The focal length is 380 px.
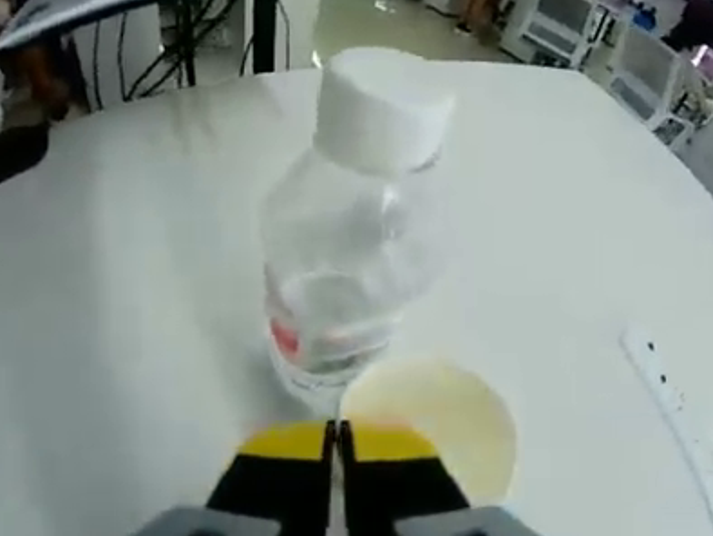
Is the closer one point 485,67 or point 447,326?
point 447,326

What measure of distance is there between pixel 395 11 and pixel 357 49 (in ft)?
12.741

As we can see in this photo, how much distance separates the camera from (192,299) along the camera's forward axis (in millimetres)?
228

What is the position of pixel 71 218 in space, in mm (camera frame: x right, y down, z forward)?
(-230, -38, 242)

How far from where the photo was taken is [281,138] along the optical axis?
1.103 ft

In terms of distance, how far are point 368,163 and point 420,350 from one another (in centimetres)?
17.4

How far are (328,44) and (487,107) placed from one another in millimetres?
2301

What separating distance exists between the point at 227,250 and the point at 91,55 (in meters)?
1.721

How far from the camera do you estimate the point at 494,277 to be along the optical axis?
0.928 ft

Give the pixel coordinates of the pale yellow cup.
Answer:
(437,426)

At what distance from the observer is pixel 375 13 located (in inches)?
115.40

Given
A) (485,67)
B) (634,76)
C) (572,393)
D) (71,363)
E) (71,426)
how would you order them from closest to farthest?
1. (71,426)
2. (71,363)
3. (572,393)
4. (485,67)
5. (634,76)

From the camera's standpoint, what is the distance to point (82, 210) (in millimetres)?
249

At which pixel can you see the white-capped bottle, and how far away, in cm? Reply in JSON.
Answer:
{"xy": [348, 229], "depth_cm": 10.1}

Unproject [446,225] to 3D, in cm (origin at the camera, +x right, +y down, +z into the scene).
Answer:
(7.4, -3.5, 30.6)

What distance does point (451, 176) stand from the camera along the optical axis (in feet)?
1.135

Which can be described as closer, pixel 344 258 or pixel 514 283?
pixel 344 258

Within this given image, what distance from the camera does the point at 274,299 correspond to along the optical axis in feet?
0.421

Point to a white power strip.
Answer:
[681,426]

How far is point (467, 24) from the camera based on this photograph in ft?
9.540
